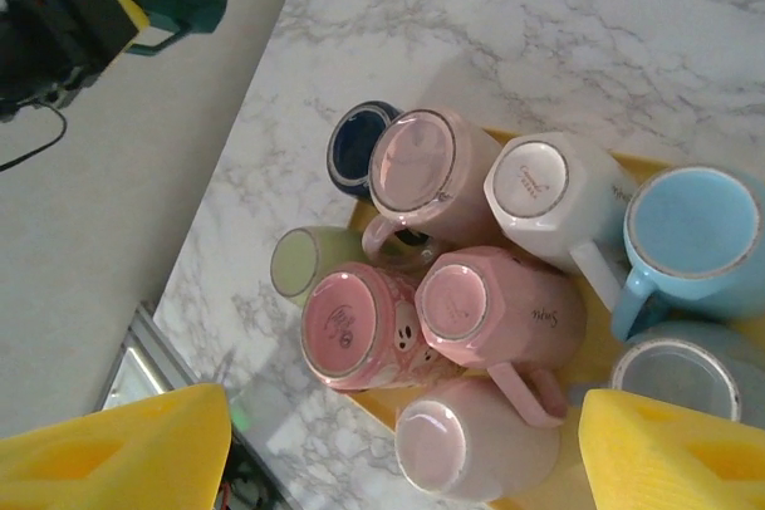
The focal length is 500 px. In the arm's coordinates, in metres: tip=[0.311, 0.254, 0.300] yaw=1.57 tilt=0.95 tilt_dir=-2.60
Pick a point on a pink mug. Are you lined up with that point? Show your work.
Pink mug: pixel (504, 315)
Where the gripper would land if it went straight down: (672, 400)
Error right in the image ≈ -0.060 m
Error up in the image ≈ 0.045 m
Image right, in the arm's axes = (cos(yaw), sin(yaw)) = (cos(1.57), sin(1.57)) = (0.001, 1.000)
Image up, in the arm's axes = (-sin(yaw), cos(yaw)) = (-1.000, 0.001)
Move = error right × image right + error up × image up = -0.060 × (0.001, 1.000) + 0.045 × (-1.000, 0.001) = (-0.045, -0.060) m
Goal = tip + move = (0.311, 0.254) + (-0.045, -0.060) = (0.266, 0.194) m
Distance to move = √((-0.045)² + (-0.060)²) = 0.075 m
Lined up (within 0.02 m)? 0.075 ≥ 0.02, so no
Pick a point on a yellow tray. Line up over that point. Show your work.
Yellow tray: pixel (562, 495)
Where the gripper would land if it went straight down: (672, 400)
Error right in the image ≈ -0.078 m
Error up in the image ≈ -0.061 m
Image right, in the arm's axes = (cos(yaw), sin(yaw)) = (cos(1.57), sin(1.57)) = (0.001, 1.000)
Image up, in the arm's axes = (-sin(yaw), cos(yaw)) = (-1.000, 0.001)
Move = error right × image right + error up × image up = -0.078 × (0.001, 1.000) + (-0.061) × (-1.000, 0.001) = (0.061, -0.078) m
Goal = tip + move = (0.311, 0.254) + (0.061, -0.078) = (0.372, 0.176) m
Distance to move = √(0.061² + (-0.078)²) = 0.099 m
Lined up before moving (within 0.02 m)? 0.099 ≥ 0.02, so no
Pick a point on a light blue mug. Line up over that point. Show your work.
Light blue mug: pixel (712, 246)
Where the gripper would land if it went straight down: (672, 400)
Error right in the image ≈ 0.045 m
Error up in the image ≈ 0.067 m
Image right, in the arm's axes = (cos(yaw), sin(yaw)) = (cos(1.57), sin(1.57)) = (0.001, 1.000)
Image up, in the arm's axes = (-sin(yaw), cos(yaw)) = (-1.000, 0.001)
Move = error right × image right + error up × image up = 0.045 × (0.001, 1.000) + 0.067 × (-1.000, 0.001) = (-0.067, 0.045) m
Goal = tip + move = (0.311, 0.254) + (-0.067, 0.045) = (0.244, 0.299) m
Distance to move = √((-0.067)² + 0.045²) = 0.081 m
Lined up before moving (within 0.02 m)? 0.081 ≥ 0.02, so no
